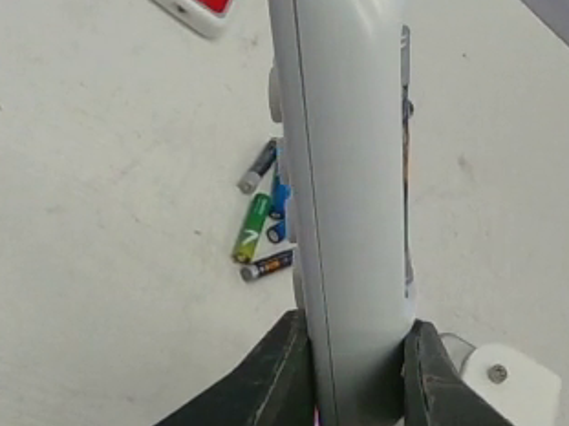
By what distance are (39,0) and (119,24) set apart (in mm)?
42

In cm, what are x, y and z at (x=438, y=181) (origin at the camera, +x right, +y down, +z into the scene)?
(11.4, -2.3, 52.7)

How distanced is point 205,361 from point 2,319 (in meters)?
0.10

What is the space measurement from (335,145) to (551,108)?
2.059ft

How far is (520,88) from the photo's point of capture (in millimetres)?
652

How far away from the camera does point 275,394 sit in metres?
0.10

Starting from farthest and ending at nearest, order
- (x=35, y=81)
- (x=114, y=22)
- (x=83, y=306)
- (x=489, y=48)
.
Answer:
(x=489, y=48)
(x=114, y=22)
(x=35, y=81)
(x=83, y=306)

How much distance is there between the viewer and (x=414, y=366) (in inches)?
4.36

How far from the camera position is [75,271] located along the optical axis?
34.5 centimetres

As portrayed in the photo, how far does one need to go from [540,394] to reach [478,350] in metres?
0.02

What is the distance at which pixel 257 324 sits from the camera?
389 millimetres

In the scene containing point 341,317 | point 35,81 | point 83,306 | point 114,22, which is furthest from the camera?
point 114,22

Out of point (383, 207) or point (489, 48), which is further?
point (489, 48)

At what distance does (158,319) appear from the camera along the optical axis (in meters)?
0.36

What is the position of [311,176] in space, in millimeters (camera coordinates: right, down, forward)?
(4, -5, 107)

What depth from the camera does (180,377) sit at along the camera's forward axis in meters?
0.35

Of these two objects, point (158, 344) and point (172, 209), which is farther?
point (172, 209)

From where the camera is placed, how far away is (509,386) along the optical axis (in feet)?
0.68

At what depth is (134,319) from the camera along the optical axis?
1.155 ft

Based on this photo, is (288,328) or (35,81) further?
(35,81)

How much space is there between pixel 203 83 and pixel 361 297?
0.33m

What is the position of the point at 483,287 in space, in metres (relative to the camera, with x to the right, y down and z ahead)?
(0.145, 0.055, 0.510)

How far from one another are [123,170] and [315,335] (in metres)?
0.27
